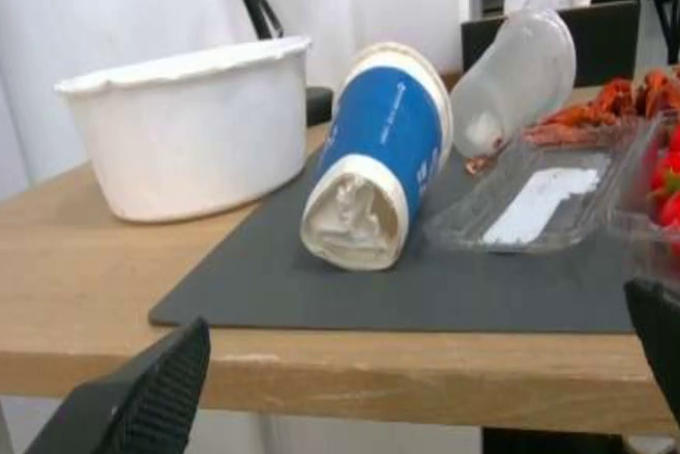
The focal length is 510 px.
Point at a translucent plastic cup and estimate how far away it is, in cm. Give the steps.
Position in the image: (514, 80)
Opposite edges: (463, 156), (564, 22)
Size in the image = sqrt((564 - 463)^2 + (156 - 22)^2) = 168 px
Actual size: about 15.7 cm
Distance from the camera = focal length * actual size / size in the image = 510 * 15.7 / 168 = 47.7 cm
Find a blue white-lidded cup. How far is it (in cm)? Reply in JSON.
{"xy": [380, 168], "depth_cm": 28.5}
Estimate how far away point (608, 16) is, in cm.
65.6
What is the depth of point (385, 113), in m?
0.314
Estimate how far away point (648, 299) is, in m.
0.110
